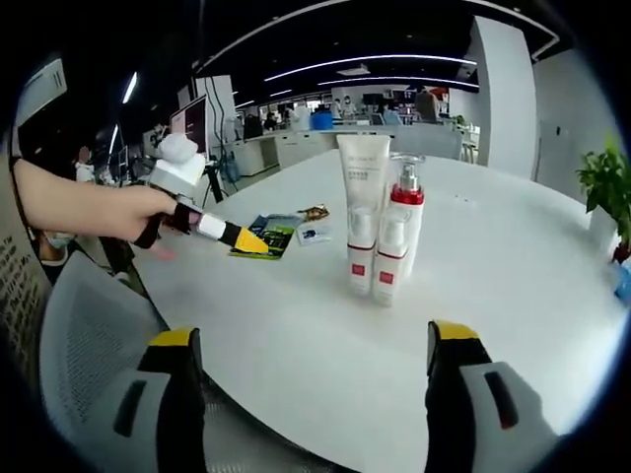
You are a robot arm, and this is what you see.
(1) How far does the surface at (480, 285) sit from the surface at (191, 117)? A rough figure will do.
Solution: approx. 89cm
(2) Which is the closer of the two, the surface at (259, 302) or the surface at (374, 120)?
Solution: the surface at (259, 302)
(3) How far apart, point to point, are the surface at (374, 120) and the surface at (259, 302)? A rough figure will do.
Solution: approx. 372cm
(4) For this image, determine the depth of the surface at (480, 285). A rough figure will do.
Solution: approx. 22cm
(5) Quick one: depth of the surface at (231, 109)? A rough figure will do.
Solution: approx. 353cm
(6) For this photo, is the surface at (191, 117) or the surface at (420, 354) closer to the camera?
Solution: the surface at (420, 354)
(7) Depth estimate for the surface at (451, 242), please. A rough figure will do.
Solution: approx. 32cm
